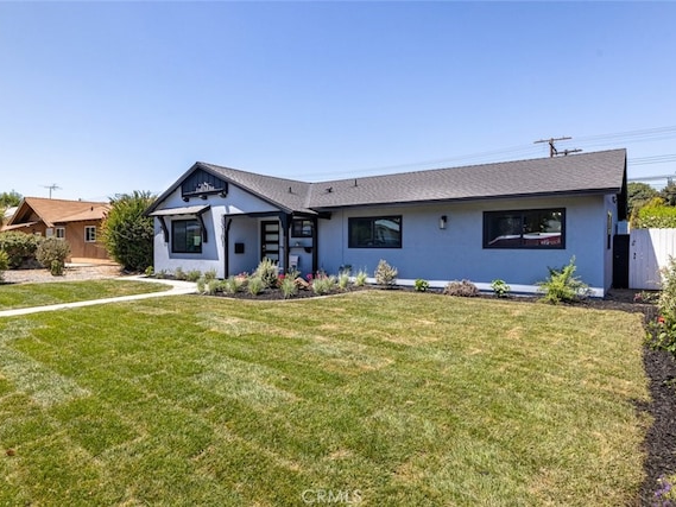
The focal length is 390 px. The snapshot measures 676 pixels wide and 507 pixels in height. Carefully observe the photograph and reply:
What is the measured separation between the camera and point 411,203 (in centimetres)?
1213

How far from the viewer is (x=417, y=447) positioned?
3.09 m

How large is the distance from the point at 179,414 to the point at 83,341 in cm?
353

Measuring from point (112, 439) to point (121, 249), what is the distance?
18.0 metres

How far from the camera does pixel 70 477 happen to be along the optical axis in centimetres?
266

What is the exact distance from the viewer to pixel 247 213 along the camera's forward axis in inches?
567

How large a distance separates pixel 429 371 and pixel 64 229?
1226 inches

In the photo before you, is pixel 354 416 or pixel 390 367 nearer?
pixel 354 416

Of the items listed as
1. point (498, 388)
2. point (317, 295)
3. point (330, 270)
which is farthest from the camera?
point (330, 270)

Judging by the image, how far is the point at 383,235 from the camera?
13.3 m

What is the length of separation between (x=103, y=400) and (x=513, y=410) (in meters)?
4.07

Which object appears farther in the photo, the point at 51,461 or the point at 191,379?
the point at 191,379

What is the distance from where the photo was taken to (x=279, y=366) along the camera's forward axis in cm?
493

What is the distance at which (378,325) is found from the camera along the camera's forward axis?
281 inches

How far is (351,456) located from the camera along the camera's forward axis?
2936 mm

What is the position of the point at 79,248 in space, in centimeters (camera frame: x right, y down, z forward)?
(-1821, -33, 2680)

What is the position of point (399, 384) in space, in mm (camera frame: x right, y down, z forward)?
(695, 1474, 4380)

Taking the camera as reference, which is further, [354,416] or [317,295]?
[317,295]

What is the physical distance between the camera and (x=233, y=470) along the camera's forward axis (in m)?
2.75

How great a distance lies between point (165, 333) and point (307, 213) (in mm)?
7824

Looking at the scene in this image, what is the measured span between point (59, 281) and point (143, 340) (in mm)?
10491

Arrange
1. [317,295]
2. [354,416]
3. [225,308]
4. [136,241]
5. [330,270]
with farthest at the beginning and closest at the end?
[136,241] → [330,270] → [317,295] → [225,308] → [354,416]

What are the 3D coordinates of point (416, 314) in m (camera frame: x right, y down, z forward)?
(1.65, 1.28, 8.22)
